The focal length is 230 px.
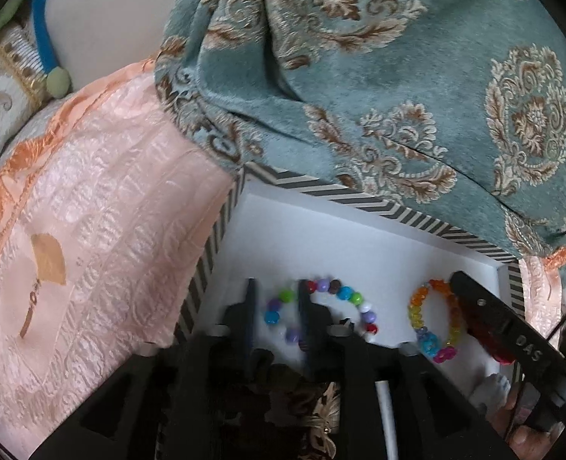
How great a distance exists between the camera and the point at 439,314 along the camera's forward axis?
0.164 metres

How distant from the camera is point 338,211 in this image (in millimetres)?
181

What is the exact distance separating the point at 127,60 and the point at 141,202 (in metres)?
0.321

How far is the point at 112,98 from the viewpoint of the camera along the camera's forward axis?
204 millimetres

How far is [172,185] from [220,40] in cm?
14.8

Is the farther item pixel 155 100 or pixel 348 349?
pixel 155 100

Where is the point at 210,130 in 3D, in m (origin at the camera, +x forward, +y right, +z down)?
(0.198, -0.068, -0.094)

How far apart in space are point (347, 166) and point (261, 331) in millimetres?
171

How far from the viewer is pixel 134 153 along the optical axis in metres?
0.186

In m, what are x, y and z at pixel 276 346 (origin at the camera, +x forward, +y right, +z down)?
(0.134, -0.004, 0.073)

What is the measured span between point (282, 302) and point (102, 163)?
212 mm

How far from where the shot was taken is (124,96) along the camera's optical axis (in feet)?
0.677

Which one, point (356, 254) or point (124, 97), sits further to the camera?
point (124, 97)

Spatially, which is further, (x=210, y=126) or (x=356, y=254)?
(x=210, y=126)

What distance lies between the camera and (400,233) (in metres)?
0.187

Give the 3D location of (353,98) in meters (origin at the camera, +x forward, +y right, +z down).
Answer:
(0.215, 0.077, -0.141)

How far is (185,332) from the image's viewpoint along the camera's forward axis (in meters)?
0.108

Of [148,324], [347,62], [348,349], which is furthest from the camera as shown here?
[347,62]

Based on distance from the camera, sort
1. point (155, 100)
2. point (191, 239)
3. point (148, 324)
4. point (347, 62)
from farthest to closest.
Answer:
point (155, 100), point (347, 62), point (191, 239), point (148, 324)

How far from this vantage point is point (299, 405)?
0.329 feet

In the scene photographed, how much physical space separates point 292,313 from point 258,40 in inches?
9.60

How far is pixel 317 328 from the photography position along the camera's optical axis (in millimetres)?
82

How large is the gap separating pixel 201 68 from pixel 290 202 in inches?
6.37
